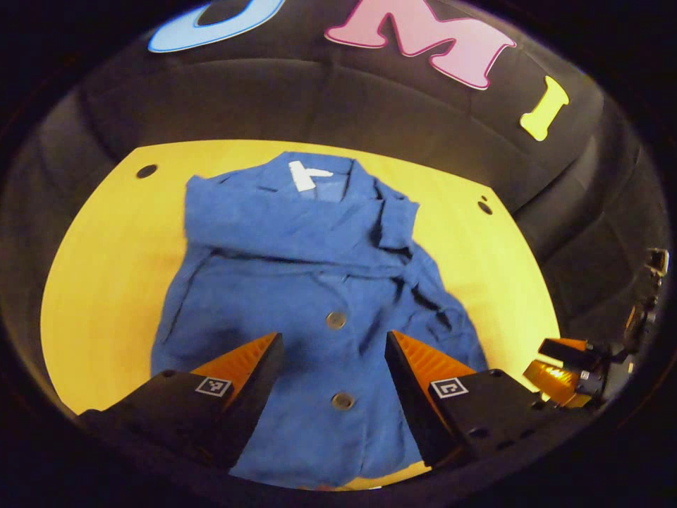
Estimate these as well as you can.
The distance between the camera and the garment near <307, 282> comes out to 26.9 centimetres.
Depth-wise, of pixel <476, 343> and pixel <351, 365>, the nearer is pixel <351, 365>.
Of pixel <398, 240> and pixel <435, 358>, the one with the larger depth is pixel <398, 240>.
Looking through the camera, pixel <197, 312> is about 21.2 centimetres away.
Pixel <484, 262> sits 38.6 centimetres from the camera.
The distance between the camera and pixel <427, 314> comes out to 26.1 centimetres.
